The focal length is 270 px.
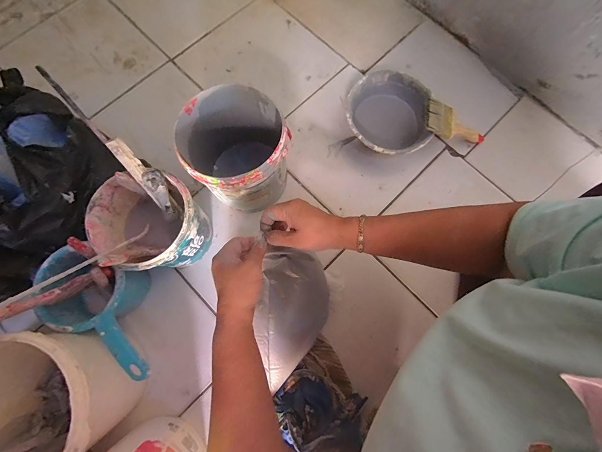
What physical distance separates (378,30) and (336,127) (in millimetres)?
313

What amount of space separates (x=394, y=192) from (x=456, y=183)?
0.492ft

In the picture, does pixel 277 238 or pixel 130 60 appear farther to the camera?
pixel 130 60

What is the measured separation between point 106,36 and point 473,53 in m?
0.92

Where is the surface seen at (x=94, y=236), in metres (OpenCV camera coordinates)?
(-0.327, 0.016, 0.427)

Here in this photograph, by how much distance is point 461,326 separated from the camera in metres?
0.24

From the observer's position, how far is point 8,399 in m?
0.43

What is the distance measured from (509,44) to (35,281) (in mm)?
1058

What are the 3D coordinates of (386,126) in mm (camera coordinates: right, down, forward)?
(200, -232, 632)

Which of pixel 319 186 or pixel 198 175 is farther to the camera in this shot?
pixel 319 186

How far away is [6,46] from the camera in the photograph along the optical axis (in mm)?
657

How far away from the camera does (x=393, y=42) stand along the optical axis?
0.70 meters

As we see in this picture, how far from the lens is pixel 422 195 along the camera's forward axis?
2.004 feet

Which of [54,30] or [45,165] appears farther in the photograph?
[54,30]

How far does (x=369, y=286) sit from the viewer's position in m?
0.58

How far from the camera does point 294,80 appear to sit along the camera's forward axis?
67.0 cm

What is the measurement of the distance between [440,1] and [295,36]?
0.35 meters

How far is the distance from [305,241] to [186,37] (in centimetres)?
67.2

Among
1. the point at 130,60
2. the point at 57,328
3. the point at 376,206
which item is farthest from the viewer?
the point at 130,60

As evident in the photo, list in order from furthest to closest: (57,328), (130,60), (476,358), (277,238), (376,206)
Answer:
(130,60) → (376,206) → (57,328) → (277,238) → (476,358)

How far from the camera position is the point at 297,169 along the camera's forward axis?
2.024ft

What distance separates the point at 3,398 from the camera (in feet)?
1.39

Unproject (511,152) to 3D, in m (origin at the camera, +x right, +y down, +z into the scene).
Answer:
(0.521, -0.181, 0.667)
